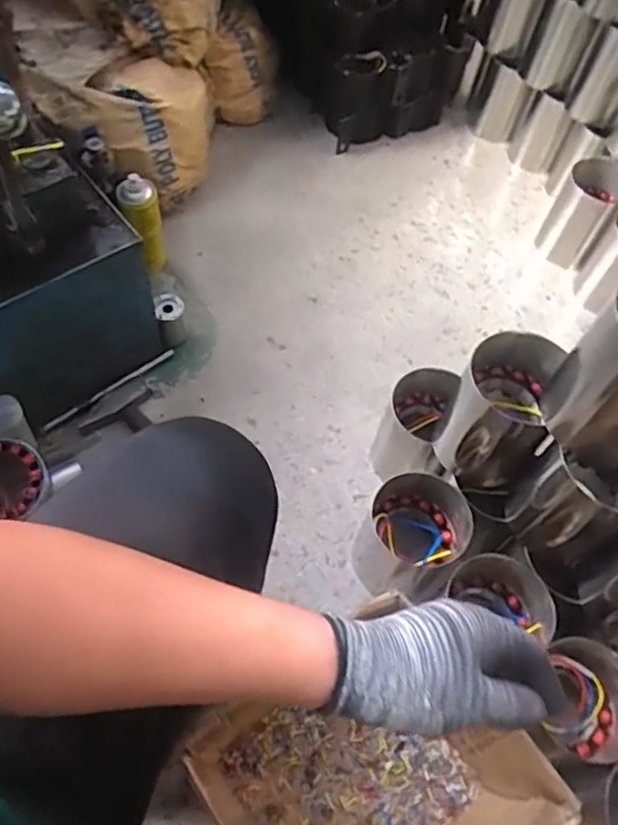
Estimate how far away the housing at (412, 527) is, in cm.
87.0
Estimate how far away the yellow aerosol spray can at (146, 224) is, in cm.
110.1
